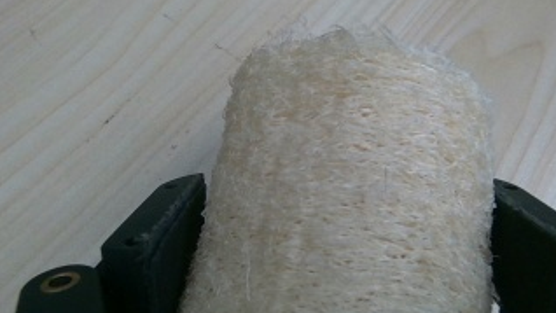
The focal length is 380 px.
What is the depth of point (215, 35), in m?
0.148
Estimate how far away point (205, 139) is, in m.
0.133
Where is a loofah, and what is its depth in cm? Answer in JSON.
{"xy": [338, 294], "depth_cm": 5.8}
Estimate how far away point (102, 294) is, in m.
0.061
